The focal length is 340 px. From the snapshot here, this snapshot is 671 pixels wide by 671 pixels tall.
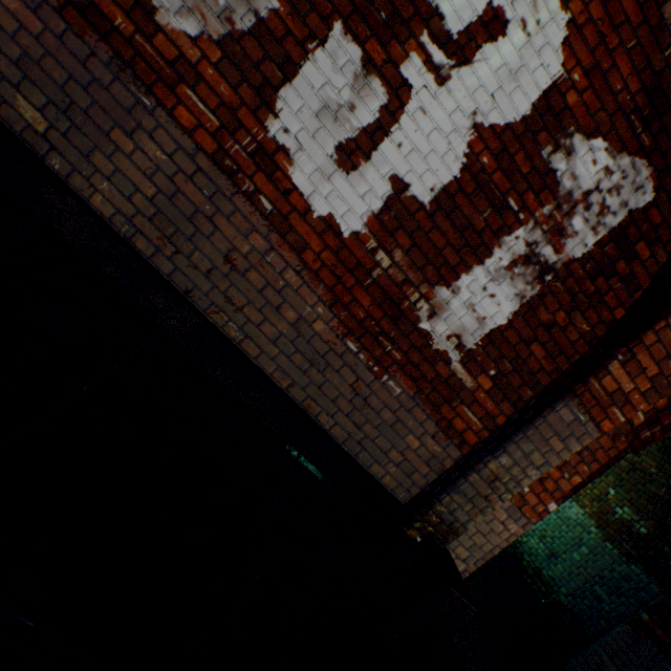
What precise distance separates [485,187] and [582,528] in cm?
700

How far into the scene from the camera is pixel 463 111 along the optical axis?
2121mm

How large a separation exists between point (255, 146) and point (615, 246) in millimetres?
2604

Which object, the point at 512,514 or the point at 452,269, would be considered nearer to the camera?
the point at 452,269

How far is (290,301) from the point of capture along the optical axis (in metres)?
2.32

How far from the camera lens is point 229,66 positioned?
6.40ft

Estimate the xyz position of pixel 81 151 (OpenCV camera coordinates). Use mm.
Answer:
(-1509, -1092, 1991)

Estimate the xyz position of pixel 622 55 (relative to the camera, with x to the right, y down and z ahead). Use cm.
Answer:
(181, -177, 212)

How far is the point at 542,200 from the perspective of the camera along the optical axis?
2.30 metres

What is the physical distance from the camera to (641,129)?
2.24 meters

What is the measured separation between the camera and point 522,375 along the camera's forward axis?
8.60 feet

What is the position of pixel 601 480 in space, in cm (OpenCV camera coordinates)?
(515, 281, 650)

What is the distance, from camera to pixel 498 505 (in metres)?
2.68

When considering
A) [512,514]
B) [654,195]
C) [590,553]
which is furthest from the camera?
[590,553]

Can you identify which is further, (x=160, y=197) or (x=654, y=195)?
(x=654, y=195)

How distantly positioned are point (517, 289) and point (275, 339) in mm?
1789

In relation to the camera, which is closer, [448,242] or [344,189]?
[344,189]

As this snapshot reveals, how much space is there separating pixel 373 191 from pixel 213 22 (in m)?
1.29

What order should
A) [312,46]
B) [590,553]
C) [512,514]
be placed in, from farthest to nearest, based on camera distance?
[590,553] > [512,514] > [312,46]

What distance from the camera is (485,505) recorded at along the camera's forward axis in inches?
105

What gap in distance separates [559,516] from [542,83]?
7.52 metres

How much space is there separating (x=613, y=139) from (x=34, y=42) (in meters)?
3.56

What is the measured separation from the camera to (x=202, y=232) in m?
2.16
